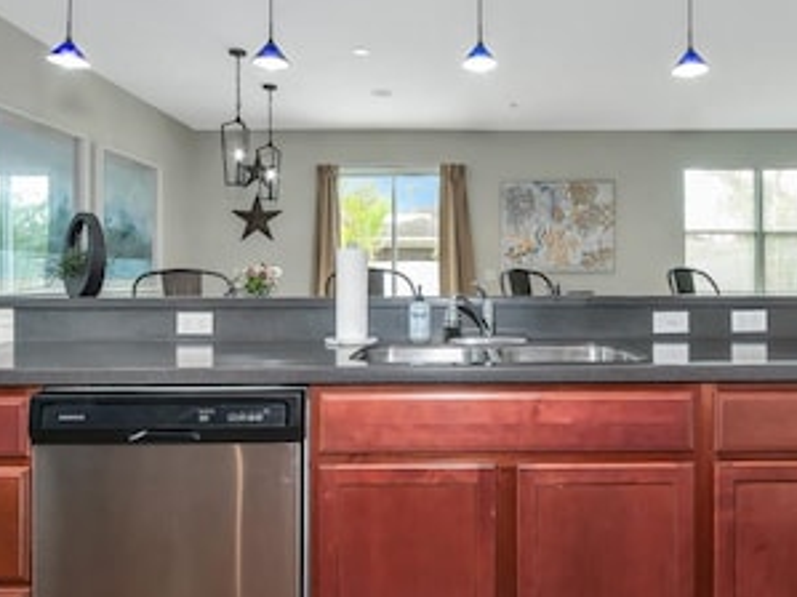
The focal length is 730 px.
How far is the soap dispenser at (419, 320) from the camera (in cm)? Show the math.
Edges: (419, 290), (420, 343)
Real size ≈ 17.4 cm
Apparent size = √((420 - 419)² + (343 - 290)²) = 53 px
Distance from the camera = focal length × real size / apparent size = 730 × 17.4 / 53 = 239.7 cm
